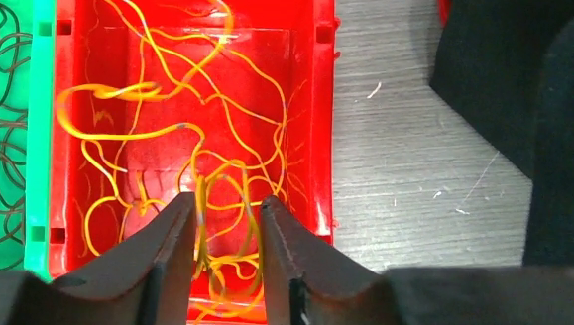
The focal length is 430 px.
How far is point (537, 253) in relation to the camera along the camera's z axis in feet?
0.28

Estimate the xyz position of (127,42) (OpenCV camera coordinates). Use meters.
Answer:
(-0.092, -0.070, 0.237)

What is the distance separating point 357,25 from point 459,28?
0.06 m

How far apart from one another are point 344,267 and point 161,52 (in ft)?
0.66

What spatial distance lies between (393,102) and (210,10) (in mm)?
122

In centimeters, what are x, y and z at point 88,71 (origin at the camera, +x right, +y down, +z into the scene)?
(-9.1, -4.2, 18.7)

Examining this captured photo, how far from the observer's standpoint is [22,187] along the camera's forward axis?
24.0 cm

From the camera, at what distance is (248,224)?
25.4cm

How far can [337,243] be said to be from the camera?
0.27m

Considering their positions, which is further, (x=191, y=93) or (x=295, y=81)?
(x=191, y=93)

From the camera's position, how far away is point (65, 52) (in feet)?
0.56

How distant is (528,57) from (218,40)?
0.17 metres

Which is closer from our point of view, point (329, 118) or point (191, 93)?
point (329, 118)

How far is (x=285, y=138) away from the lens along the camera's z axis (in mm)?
240

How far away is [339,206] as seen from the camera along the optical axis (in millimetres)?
266

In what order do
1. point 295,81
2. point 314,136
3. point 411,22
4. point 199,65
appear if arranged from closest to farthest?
point 314,136, point 295,81, point 199,65, point 411,22

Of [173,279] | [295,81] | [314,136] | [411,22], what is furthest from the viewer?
[411,22]

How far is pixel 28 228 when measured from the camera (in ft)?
0.56

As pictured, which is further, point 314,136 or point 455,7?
point 455,7

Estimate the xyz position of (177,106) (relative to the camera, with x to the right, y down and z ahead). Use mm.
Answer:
(-65, -33, 249)

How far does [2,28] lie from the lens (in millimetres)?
229

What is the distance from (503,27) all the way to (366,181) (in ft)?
0.36

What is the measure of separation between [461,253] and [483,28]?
0.13 m
